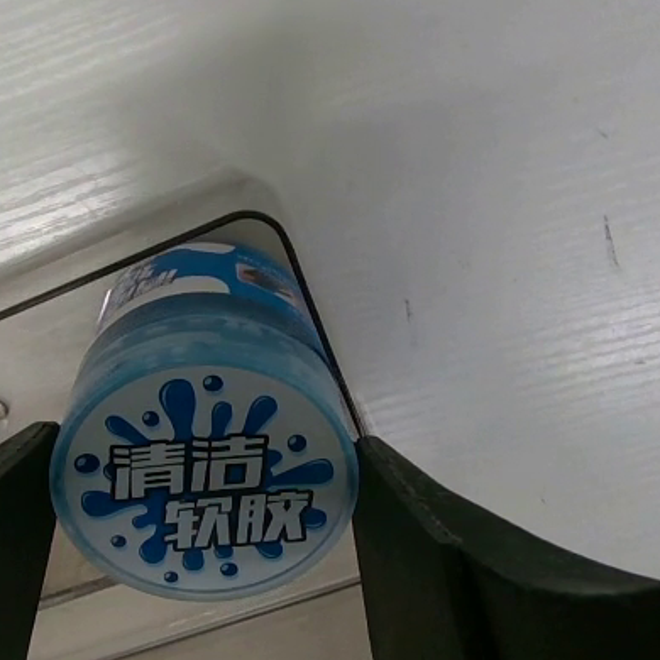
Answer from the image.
The gap from the gripper tips to the blue roll at (207,486) is around 0.8 inches.
